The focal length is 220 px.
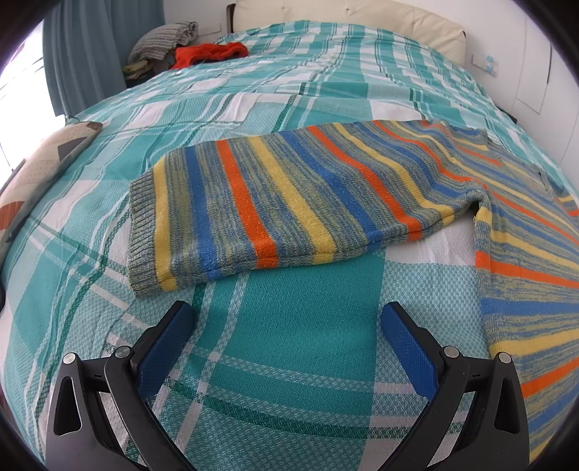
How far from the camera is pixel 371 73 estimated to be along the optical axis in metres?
0.478

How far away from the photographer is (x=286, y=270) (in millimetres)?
109

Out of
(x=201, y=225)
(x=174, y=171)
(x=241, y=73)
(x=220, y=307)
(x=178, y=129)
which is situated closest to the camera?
(x=220, y=307)

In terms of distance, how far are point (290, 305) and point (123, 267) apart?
0.101 meters

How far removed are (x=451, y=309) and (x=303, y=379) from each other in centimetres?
8.5

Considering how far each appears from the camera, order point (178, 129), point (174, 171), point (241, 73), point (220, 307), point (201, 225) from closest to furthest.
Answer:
1. point (220, 307)
2. point (201, 225)
3. point (174, 171)
4. point (178, 129)
5. point (241, 73)

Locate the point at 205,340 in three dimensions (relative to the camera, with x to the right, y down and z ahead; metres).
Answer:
(-0.037, 0.046, 0.089)

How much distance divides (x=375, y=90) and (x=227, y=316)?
36.3 centimetres

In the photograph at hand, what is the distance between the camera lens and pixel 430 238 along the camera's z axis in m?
0.118

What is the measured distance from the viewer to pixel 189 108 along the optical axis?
0.232m

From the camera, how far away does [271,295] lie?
0.101 metres

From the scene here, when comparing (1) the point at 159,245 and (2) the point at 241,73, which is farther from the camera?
(2) the point at 241,73

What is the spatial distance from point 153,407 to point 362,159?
0.200 meters

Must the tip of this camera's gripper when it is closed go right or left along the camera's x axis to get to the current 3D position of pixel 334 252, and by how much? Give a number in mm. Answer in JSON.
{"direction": "right", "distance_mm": 24}

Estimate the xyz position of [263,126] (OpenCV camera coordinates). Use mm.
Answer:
(-23, -110, 197)

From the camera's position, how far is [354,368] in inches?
3.22

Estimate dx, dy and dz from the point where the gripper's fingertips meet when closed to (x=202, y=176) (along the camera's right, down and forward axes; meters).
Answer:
(-0.059, -0.078, 0.013)

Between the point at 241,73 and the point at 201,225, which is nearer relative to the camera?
the point at 201,225

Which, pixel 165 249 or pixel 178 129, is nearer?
pixel 165 249

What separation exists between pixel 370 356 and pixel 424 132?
0.228 metres

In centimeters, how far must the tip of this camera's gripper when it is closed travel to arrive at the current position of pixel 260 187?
7.0

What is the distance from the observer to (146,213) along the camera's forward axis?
12.2cm

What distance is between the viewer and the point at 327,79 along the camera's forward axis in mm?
325

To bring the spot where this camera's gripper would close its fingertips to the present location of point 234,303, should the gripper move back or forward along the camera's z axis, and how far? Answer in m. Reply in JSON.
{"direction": "back", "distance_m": 0.031}

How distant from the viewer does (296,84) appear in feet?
0.954

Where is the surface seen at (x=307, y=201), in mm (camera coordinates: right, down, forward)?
(12, -22, 127)

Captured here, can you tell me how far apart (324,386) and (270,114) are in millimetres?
236
